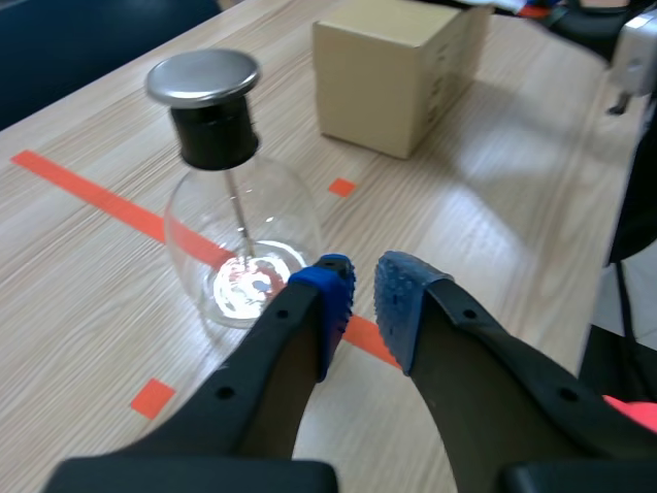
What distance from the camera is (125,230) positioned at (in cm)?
33.5

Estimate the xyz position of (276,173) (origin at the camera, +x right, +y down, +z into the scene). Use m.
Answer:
(-0.029, -0.040, 0.226)

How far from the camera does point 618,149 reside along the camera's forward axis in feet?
1.19

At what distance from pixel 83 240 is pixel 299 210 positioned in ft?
0.69

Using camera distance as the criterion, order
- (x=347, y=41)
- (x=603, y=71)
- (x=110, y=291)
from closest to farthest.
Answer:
(x=110, y=291), (x=347, y=41), (x=603, y=71)

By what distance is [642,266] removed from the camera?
116.9 centimetres

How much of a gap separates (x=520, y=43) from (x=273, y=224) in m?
0.46

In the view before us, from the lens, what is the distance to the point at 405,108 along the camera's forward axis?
0.33m

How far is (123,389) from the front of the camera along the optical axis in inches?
9.66

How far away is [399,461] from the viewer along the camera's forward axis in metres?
0.21

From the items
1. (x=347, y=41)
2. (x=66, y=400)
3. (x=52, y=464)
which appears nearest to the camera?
(x=52, y=464)

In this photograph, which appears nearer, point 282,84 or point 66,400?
point 66,400

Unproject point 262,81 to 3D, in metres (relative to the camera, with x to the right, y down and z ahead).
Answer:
(-0.078, -0.195, 0.484)

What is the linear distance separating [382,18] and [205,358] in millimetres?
291

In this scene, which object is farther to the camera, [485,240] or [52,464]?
[485,240]

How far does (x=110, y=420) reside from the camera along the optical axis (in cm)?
23.3

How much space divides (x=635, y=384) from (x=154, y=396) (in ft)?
1.52

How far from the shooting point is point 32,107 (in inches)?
19.50

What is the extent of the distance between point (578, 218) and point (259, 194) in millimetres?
250

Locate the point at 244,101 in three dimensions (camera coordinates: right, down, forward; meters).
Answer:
(-0.038, -0.066, 0.186)

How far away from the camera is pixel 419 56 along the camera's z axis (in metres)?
0.30

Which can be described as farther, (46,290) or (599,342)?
(599,342)

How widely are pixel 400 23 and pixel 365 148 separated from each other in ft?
0.36
